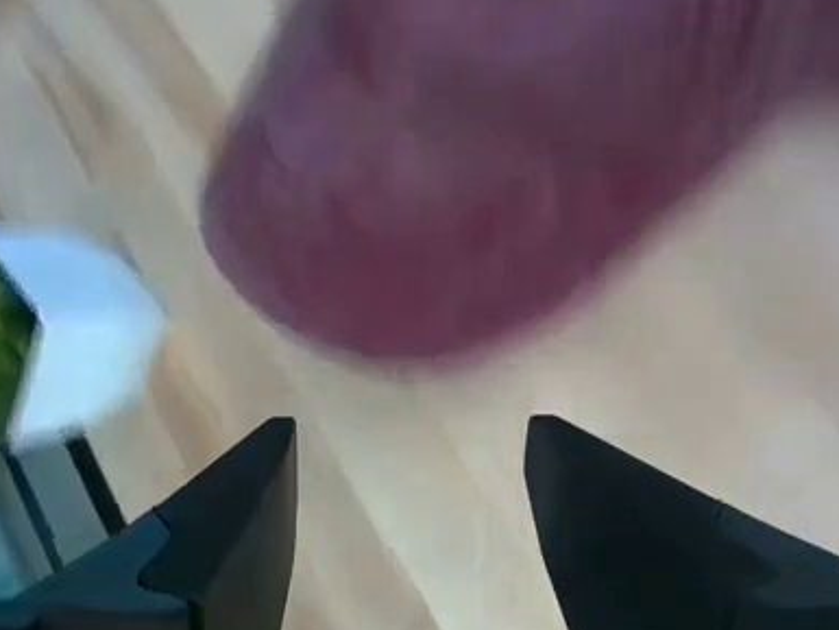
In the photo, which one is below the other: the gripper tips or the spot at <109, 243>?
The gripper tips.
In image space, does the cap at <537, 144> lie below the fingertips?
No.
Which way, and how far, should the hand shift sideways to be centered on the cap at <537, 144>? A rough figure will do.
0.04 m to the right.
